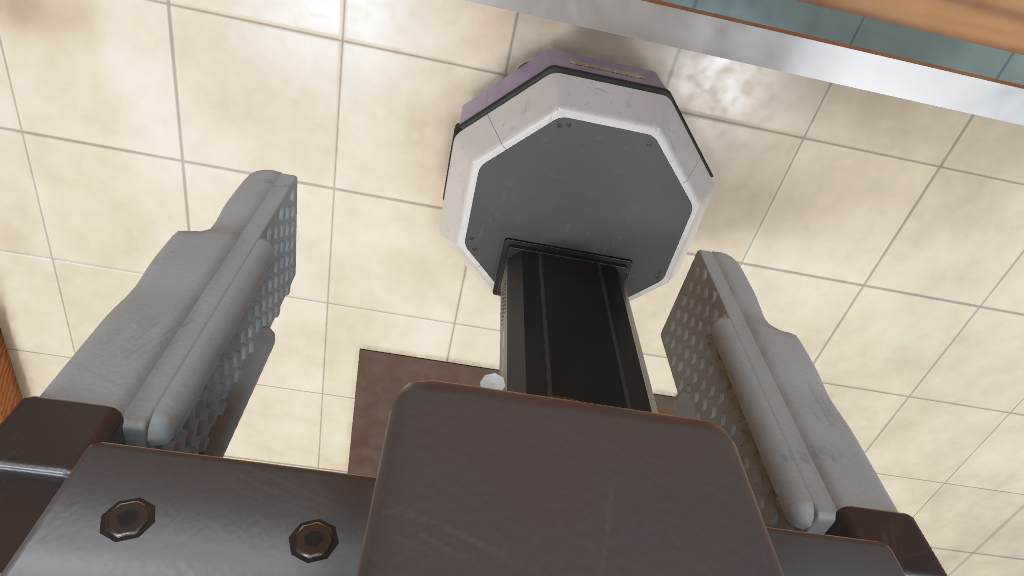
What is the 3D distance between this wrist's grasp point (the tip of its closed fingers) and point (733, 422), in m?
0.066

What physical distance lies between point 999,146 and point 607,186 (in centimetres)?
90.3

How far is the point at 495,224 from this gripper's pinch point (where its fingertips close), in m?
1.031

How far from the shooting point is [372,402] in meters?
1.784

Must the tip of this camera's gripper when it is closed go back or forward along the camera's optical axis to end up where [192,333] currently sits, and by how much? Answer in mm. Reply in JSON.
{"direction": "back", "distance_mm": 60}

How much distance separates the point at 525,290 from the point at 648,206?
0.280m

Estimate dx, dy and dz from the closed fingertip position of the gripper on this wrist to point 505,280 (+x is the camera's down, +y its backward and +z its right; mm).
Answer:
(-7, -1011, -8)

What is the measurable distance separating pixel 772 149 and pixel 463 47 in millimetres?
681

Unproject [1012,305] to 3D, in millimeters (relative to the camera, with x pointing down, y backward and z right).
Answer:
(44, -1610, 1254)

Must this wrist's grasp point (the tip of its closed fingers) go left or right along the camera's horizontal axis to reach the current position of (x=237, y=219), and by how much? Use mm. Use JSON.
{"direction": "left", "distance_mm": 49}

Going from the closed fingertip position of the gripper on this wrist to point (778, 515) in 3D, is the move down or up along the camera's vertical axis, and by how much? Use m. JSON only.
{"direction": "down", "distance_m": 0.044}

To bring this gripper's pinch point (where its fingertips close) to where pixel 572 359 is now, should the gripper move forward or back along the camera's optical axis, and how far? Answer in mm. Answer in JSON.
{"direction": "forward", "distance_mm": 810}

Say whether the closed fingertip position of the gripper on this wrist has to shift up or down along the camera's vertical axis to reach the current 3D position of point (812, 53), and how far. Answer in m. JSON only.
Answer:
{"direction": "up", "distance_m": 0.156}

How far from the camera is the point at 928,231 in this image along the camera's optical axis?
148.5cm

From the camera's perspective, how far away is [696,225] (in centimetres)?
123.5

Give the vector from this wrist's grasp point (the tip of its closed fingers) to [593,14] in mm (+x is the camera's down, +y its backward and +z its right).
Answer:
(-177, -272, 59)

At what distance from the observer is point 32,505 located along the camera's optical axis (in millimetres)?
72

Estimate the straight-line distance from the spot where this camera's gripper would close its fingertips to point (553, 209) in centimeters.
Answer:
102.0

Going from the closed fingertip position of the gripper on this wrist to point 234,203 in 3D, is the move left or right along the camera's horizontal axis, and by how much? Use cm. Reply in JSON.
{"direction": "left", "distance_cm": 5.1}

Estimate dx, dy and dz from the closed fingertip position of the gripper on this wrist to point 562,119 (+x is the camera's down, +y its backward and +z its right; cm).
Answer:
(-27.4, -91.0, 8.8)
